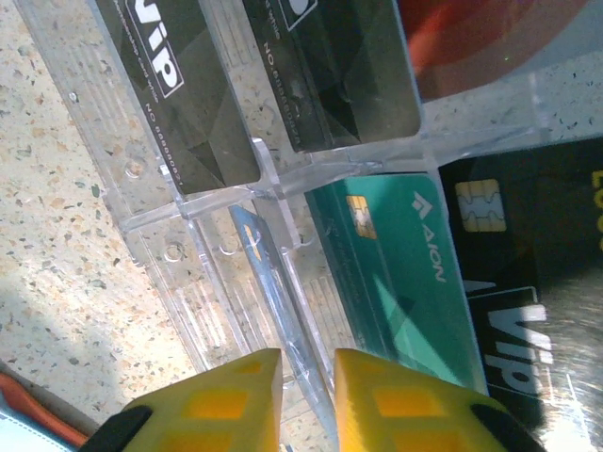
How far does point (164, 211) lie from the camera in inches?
5.88

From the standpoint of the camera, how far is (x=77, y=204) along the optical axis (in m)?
0.14

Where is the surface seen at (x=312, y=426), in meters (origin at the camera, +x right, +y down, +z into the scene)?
(0.005, 0.099, 0.185)

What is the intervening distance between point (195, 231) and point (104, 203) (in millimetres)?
37

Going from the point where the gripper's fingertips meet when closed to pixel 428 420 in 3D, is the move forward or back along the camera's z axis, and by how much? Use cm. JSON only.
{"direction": "back", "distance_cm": 3.3}

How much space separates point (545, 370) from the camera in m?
0.08

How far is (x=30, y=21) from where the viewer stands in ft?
0.42

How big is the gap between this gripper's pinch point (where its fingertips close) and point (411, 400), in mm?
30

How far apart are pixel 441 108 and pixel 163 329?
0.14 meters

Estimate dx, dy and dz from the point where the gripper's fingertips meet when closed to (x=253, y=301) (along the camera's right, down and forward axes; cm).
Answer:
(-2.3, -0.2, 7.2)

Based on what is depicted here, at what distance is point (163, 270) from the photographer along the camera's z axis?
6.09 inches

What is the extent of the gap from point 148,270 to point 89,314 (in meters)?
0.03

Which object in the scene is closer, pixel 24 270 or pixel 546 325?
pixel 546 325

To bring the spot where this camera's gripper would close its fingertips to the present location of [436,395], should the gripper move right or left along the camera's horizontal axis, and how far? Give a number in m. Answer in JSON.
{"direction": "right", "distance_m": 0.023}

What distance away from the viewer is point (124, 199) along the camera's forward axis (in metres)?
0.15

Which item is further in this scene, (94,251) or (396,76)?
(94,251)

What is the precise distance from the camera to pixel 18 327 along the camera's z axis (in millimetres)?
149

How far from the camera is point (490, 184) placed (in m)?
0.07

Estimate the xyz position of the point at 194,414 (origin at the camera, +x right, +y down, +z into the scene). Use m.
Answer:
(-0.020, 0.035, 0.069)

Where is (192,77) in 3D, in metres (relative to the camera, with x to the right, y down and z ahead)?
(-0.027, -0.037, 0.089)

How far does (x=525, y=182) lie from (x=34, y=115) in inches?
6.21

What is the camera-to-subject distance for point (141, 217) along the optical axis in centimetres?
14.8

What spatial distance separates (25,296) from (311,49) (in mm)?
147

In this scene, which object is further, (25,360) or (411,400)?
(25,360)
